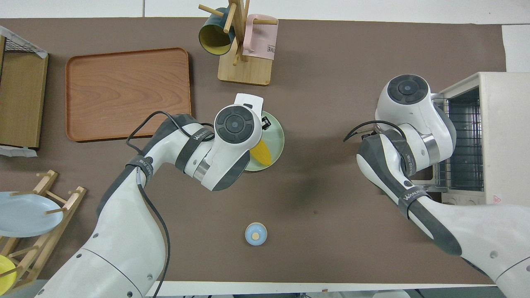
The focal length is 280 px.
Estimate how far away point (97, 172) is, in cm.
84.1
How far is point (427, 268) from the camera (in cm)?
82.1
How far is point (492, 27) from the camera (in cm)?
88.6
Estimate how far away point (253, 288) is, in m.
0.817
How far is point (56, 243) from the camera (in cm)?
81.6
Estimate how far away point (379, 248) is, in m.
0.828
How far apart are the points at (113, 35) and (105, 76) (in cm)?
13.2
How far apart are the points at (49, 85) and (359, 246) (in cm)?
105.5
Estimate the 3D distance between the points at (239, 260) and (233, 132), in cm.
47.7
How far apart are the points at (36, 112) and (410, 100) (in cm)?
100.3
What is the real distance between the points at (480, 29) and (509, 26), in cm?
10.0
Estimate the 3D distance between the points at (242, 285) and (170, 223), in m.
0.276
